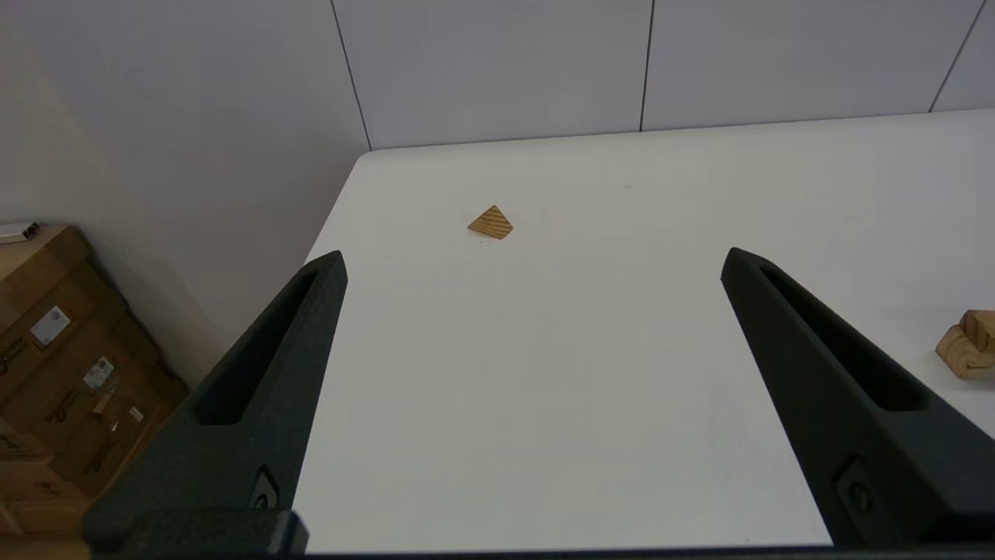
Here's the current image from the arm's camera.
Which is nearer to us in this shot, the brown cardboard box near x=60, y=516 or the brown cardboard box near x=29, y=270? The brown cardboard box near x=29, y=270
